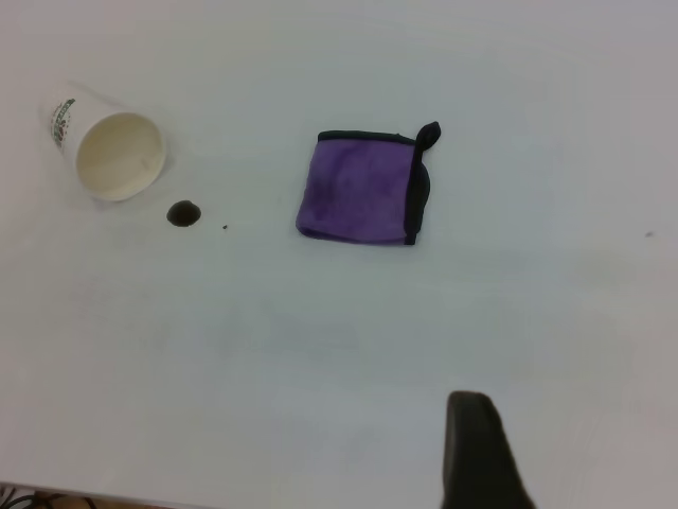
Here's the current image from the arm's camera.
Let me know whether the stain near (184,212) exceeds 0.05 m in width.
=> No
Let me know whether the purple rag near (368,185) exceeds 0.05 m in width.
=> Yes
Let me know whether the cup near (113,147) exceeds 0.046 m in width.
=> Yes
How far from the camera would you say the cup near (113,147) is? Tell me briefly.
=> The cup near (113,147) sits 61.0 cm from the camera.
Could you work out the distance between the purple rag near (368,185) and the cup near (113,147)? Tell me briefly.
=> The distance of the purple rag near (368,185) from the cup near (113,147) is about 24.2 cm.
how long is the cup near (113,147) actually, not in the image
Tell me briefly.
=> Along its longest axis, the cup near (113,147) measures 11.6 cm.
